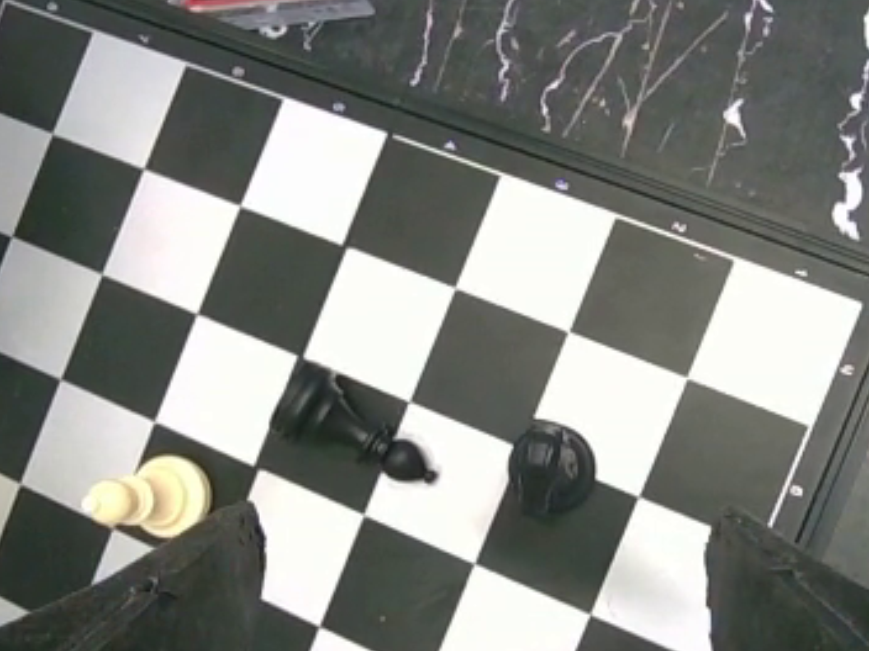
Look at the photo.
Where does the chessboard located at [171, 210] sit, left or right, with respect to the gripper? Left
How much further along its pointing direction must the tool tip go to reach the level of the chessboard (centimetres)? 15.8cm
